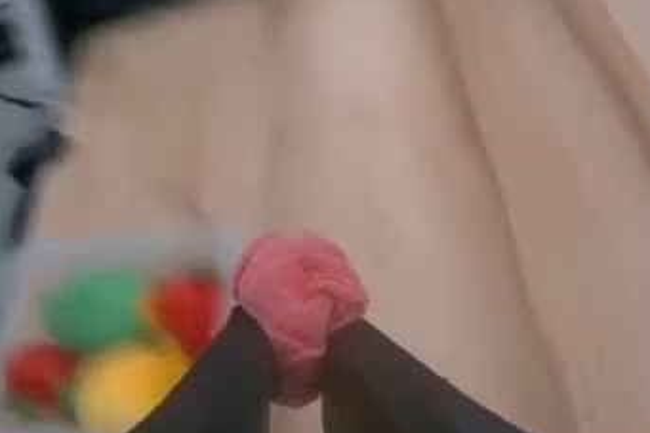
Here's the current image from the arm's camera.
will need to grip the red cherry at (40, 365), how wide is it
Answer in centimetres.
3.2
